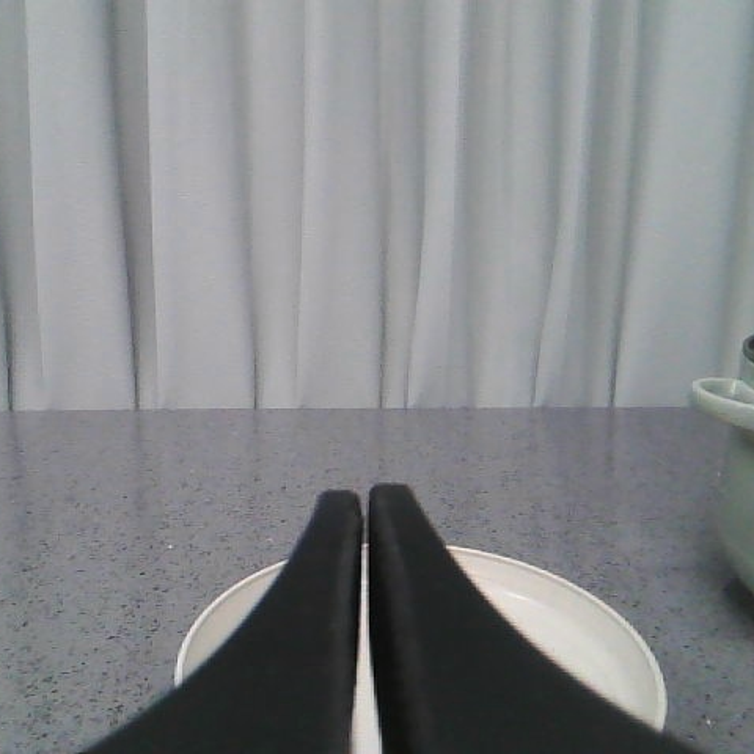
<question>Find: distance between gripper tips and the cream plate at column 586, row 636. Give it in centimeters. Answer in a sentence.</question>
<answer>I estimate 28.0 cm.</answer>
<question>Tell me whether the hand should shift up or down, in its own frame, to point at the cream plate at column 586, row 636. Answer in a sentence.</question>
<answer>Go down.</answer>
